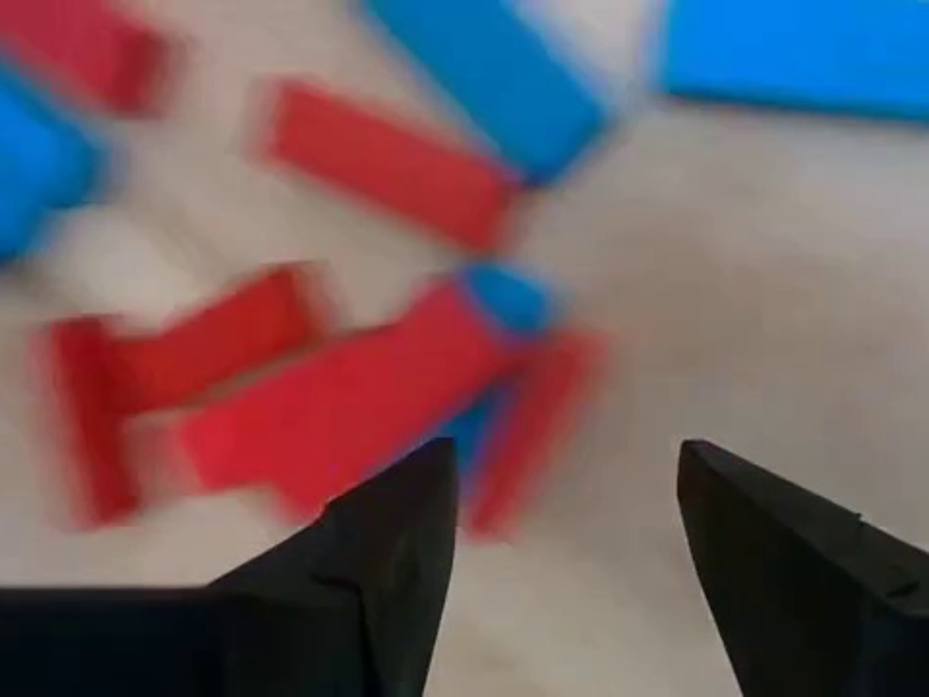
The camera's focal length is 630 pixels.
**Question:** If x-coordinates increased from the right edge toward the left edge, would the red block at (434, 182) have a lower x-coordinate than the red bar at (268, 320)?
**Answer:** yes

**Question:** If a sheet slid horizontally across the camera's lens and covered the red bar at (268, 320) before the red block at (434, 182), which side did it come in from, left or right?
**Answer:** left

